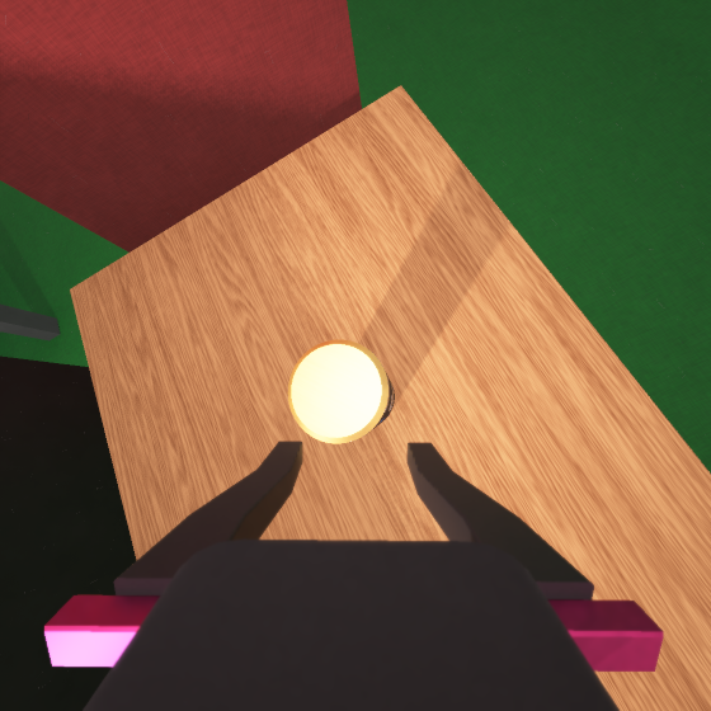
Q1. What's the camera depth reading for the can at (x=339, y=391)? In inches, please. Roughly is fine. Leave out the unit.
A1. 7

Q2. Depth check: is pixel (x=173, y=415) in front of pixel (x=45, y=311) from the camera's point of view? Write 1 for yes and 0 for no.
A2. 1

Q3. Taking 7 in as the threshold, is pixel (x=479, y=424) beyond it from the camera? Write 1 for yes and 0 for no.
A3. 1

